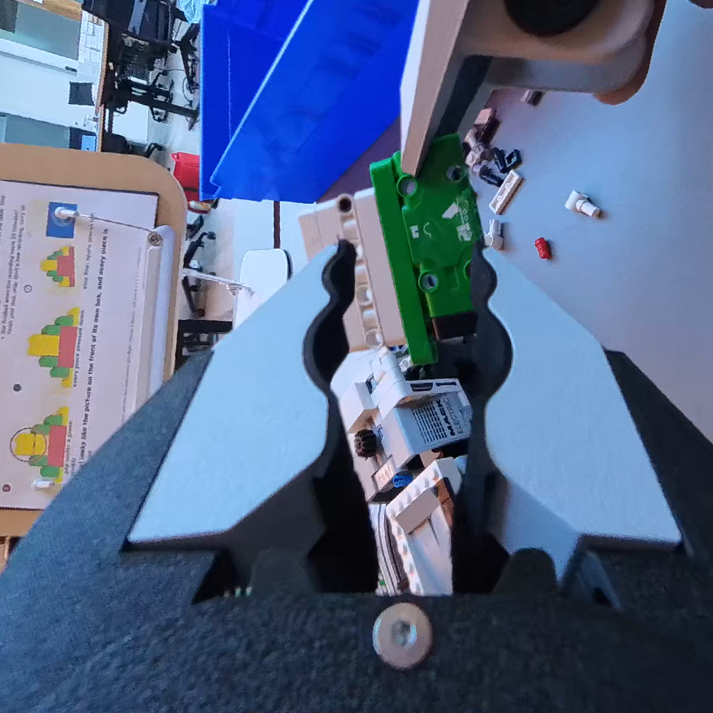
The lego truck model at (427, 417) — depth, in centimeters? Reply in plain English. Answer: Measured from the camera, the lego truck model at (427, 417) is 22.6 centimeters away.
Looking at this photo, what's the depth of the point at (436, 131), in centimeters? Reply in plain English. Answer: The point at (436, 131) is at a depth of 14.6 centimeters.
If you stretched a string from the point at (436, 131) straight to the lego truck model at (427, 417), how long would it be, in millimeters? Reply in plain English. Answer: The real-world distance between the point at (436, 131) and the lego truck model at (427, 417) is approximately 128 millimeters.
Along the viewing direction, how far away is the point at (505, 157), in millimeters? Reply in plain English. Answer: The estimated depth of the point at (505, 157) from the camera is 245 millimeters.
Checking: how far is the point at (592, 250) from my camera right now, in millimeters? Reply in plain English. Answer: The range from the camera to the point at (592, 250) is 202 millimeters.
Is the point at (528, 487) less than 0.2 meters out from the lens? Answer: Yes
